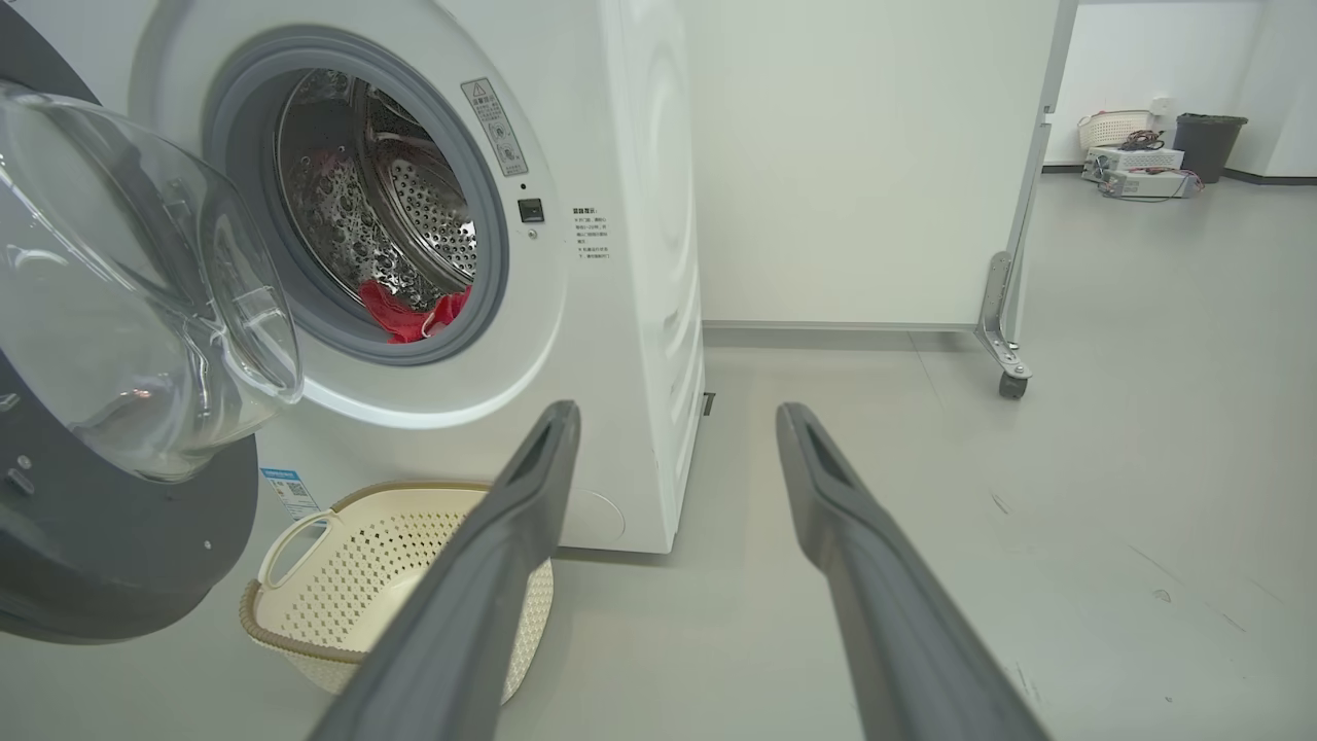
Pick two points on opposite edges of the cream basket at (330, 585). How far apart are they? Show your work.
Actual span ≈ 23.1 cm
Edges: (281, 653), (404, 484)
Apparent span = √((404 - 281)² + (653 - 484)²) = 209 px
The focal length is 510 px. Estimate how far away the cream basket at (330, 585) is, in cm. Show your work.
Depth = focal length · actual span / apparent span = 510 · 23.1 / 209 = 56.4 cm
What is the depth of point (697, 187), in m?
0.980
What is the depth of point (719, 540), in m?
0.715
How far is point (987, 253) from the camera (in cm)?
95.4
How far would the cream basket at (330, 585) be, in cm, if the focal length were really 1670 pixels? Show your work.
Depth = focal length · actual span / apparent span = 1670 · 23.1 / 209 = 184.6 cm
